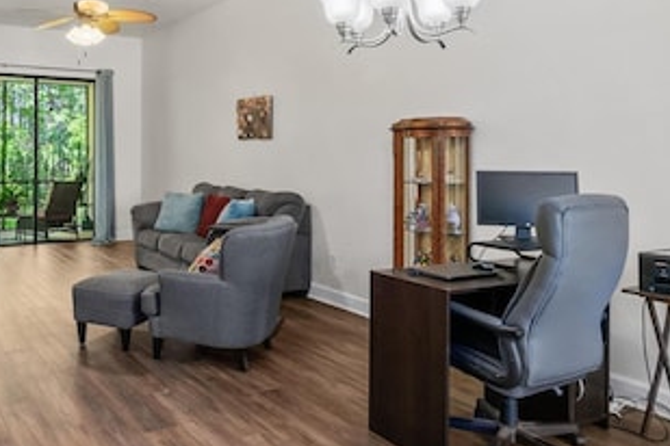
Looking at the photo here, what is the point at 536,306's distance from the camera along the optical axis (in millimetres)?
2602

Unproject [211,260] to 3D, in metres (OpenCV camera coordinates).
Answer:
(-0.82, 0.24, 3.97)

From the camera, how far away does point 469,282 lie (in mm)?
2910

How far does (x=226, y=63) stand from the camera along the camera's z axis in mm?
6778

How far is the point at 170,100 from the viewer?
794 cm

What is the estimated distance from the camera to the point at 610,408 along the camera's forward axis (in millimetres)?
3584

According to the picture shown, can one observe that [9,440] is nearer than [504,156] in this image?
Yes

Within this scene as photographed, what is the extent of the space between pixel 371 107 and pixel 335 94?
1.56 feet

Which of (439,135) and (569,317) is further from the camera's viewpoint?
(439,135)

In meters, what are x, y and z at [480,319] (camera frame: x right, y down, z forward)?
(0.54, 0.37, 2.70)

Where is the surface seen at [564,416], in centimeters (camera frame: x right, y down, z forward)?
(102, 89, 332)

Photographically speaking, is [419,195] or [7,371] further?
[419,195]

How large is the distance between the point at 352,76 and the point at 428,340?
2.95 meters

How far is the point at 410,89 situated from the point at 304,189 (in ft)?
4.99

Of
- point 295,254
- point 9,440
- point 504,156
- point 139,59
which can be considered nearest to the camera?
point 9,440

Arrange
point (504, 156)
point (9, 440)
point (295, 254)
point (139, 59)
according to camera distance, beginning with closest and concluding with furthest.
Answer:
point (9, 440), point (504, 156), point (295, 254), point (139, 59)

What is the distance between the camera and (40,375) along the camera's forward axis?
3.43 m

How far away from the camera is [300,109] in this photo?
18.9 feet

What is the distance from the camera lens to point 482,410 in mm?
3347

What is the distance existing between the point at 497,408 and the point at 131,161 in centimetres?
692

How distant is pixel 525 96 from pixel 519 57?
0.81 ft

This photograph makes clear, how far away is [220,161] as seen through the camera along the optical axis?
7.05 metres

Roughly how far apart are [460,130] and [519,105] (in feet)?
1.26
